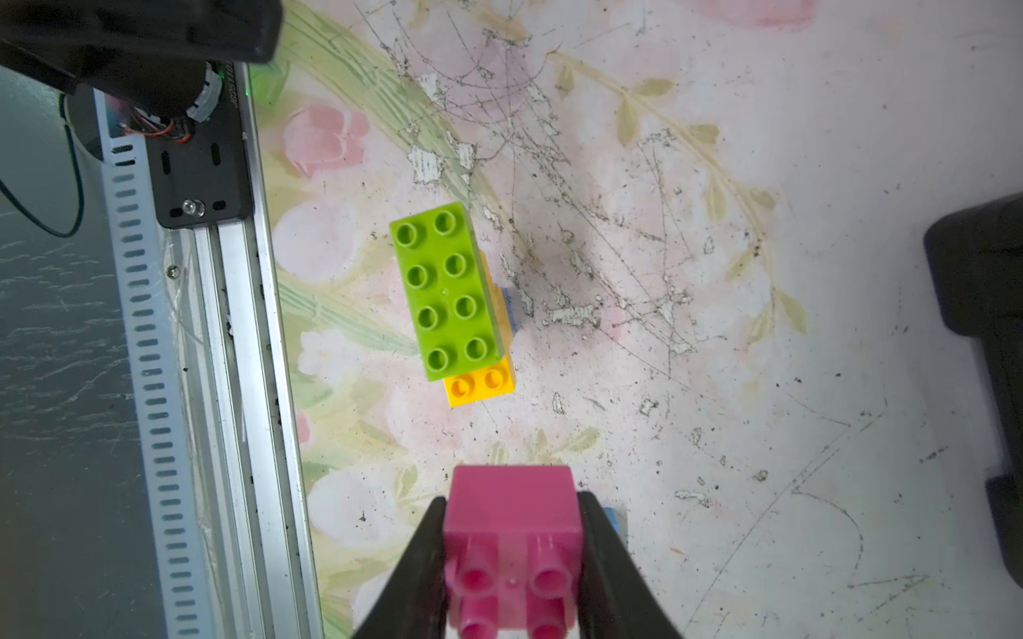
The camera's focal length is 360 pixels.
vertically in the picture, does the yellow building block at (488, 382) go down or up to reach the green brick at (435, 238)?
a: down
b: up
b
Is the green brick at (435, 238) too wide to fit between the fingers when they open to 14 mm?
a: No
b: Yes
b
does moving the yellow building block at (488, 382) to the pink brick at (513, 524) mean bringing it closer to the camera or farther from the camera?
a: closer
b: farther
a
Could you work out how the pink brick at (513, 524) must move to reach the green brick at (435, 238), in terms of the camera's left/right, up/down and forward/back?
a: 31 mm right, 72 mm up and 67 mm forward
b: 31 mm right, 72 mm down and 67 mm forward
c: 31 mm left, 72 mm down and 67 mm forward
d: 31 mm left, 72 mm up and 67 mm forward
d
